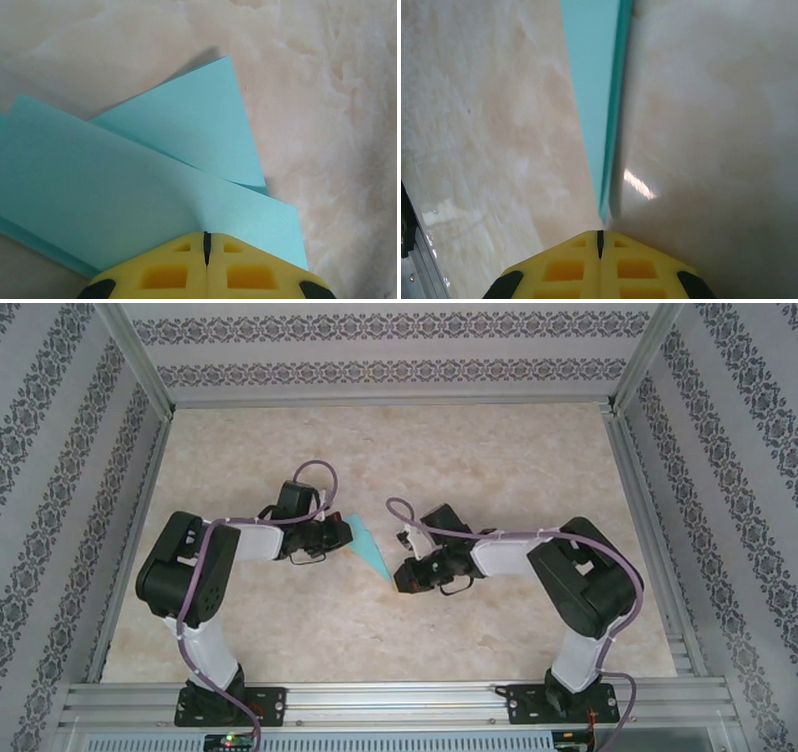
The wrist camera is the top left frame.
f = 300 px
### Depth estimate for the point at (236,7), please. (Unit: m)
0.098 m

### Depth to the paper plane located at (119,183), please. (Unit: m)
0.076 m

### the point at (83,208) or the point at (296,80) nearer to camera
the point at (83,208)

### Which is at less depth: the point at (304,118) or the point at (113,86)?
the point at (113,86)

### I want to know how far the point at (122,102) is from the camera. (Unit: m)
0.076 m

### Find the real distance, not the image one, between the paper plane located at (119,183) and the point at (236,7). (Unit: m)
0.068 m

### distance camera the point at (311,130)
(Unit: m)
0.135 m

